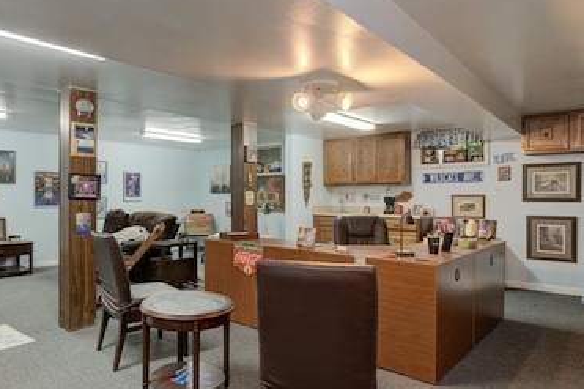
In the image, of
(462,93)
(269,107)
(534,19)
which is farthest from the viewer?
(269,107)

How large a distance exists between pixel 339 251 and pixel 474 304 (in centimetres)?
130

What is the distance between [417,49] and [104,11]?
197 cm

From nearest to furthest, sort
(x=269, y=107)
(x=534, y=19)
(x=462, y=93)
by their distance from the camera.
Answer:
(x=534, y=19) → (x=462, y=93) → (x=269, y=107)

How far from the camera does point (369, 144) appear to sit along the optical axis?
24.5 ft

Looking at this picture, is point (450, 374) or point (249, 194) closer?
point (450, 374)

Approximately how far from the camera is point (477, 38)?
3184mm

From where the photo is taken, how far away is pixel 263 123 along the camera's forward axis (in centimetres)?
569

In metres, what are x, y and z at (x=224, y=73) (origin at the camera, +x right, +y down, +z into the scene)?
(-0.55, -0.95, 3.20)

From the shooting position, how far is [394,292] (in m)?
3.20

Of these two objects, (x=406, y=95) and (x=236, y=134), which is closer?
(x=406, y=95)

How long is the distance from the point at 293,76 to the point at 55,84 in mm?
2305

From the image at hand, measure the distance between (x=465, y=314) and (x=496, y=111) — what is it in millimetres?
2301

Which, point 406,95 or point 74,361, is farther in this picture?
point 406,95

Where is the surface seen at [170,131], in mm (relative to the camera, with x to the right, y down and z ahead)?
(-2133, -1094, 6940)

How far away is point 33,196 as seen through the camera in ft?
22.2

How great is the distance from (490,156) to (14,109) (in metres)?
6.80

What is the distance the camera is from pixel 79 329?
3.71 m

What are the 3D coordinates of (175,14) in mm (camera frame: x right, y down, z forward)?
(-618, -938, 2099)

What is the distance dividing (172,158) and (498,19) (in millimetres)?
7552

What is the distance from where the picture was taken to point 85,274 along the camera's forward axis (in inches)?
150

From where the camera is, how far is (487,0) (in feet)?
8.48

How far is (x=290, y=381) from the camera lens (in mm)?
1936
